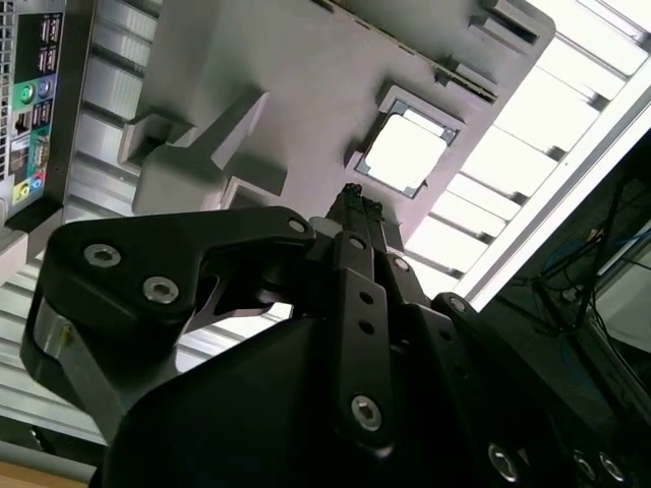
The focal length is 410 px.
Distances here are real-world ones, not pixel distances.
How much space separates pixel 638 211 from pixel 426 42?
49.50 inches

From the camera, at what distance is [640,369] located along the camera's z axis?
148.4cm

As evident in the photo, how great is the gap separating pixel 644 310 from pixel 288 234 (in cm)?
154.7

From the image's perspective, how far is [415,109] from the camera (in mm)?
255

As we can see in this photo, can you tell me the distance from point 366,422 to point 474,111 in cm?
24.9

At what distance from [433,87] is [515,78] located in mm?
51

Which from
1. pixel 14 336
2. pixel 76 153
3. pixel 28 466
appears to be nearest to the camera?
pixel 76 153

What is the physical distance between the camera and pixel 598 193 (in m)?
1.172

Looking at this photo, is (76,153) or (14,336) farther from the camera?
(14,336)

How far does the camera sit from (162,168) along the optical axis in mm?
144

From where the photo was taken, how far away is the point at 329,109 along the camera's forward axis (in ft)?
0.877

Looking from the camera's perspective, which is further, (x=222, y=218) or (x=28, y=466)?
(x=28, y=466)

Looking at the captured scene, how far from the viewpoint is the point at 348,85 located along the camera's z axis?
0.259 metres

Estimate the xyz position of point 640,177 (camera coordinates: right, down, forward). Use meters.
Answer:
(0.882, -0.180, 1.111)

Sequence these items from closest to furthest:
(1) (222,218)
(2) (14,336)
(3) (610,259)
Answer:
(1) (222,218)
(2) (14,336)
(3) (610,259)

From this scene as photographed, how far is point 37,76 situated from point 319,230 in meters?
0.217

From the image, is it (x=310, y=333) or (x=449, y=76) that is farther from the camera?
(x=449, y=76)

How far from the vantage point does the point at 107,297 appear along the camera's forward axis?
2.66 inches

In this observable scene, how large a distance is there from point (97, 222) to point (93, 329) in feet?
0.075

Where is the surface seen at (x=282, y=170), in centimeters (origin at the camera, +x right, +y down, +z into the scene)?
(-3.0, -5.2, 29.1)

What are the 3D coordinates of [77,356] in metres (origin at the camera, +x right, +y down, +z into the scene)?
(-0.044, 0.020, 0.071)

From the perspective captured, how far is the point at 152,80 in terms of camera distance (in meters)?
0.263

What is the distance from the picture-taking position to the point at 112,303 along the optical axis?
0.221 feet
